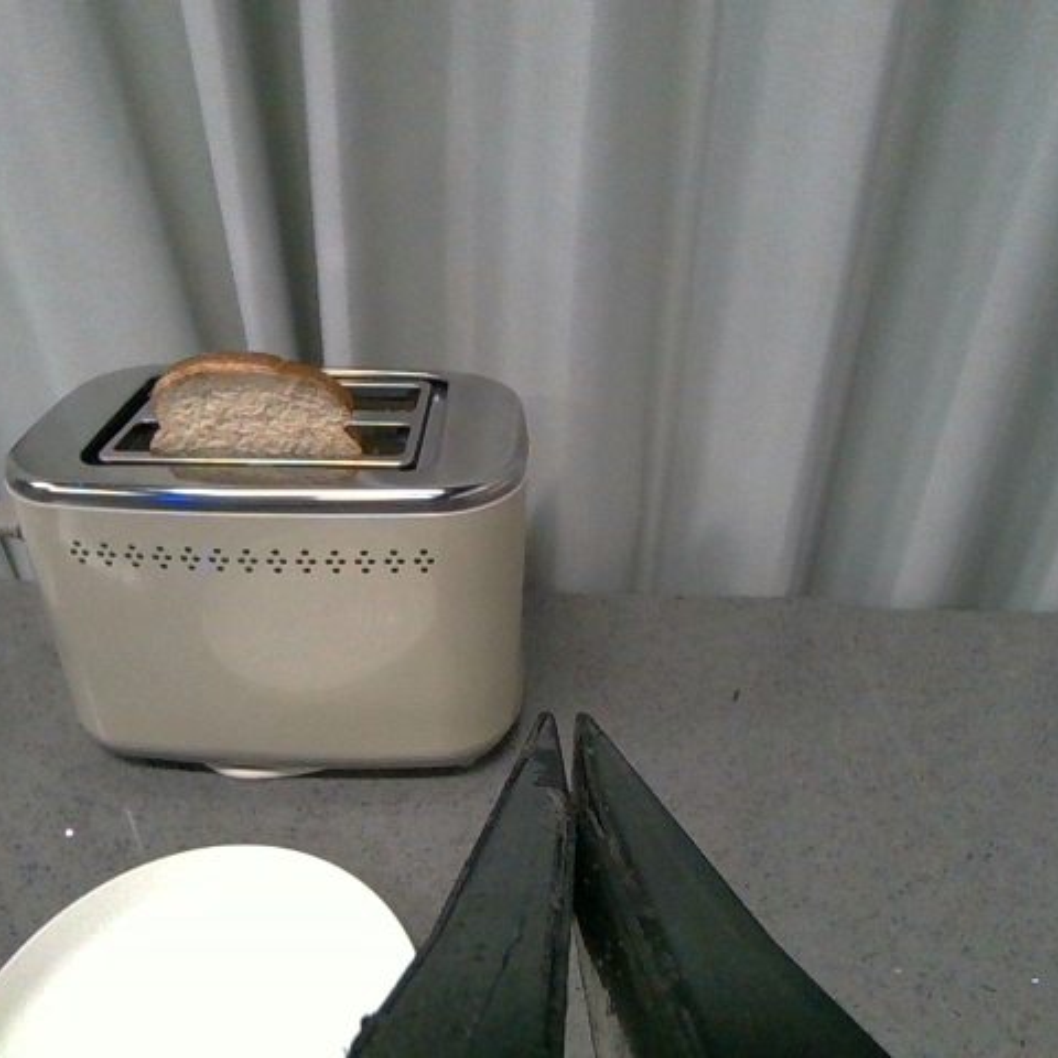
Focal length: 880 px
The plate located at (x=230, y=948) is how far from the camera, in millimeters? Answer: 393 millimeters
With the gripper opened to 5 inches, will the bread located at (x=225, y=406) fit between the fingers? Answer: yep
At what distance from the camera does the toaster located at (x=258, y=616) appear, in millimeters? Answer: 419 millimeters
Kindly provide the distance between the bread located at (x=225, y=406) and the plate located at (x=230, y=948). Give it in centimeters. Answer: 24.5 centimeters
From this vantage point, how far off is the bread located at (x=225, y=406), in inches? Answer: 15.8 inches
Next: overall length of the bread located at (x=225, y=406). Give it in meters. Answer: 0.092 meters
